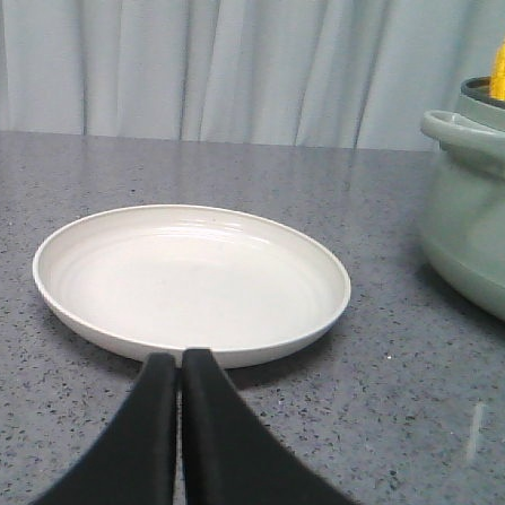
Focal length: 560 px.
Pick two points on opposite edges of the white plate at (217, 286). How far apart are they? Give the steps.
True size: about 18.5 cm
Edges: (32, 272), (349, 297)
Apparent size = sqrt((349 - 32)^2 + (297 - 272)^2) = 318 px
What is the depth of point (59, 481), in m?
0.072
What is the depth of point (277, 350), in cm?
28.1
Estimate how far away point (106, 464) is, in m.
0.075
